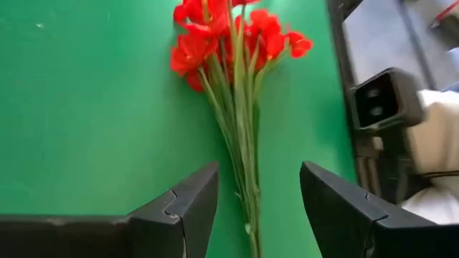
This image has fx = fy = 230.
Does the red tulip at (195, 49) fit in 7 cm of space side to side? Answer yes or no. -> yes
